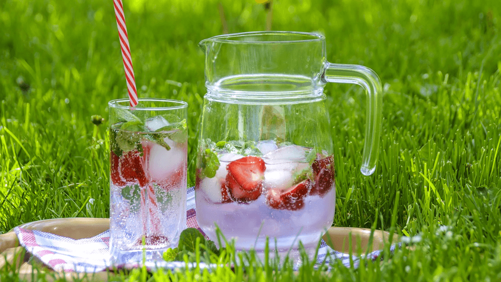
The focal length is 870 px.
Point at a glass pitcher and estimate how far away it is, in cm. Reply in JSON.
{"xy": [273, 138], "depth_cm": 76.8}
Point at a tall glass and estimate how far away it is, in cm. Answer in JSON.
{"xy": [147, 178], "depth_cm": 76.5}
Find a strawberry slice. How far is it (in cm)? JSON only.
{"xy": [288, 196], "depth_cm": 75.0}
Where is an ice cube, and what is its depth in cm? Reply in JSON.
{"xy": [285, 155], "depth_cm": 75.8}
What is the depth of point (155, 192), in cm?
77.0
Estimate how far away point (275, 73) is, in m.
0.768
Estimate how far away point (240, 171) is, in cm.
75.0
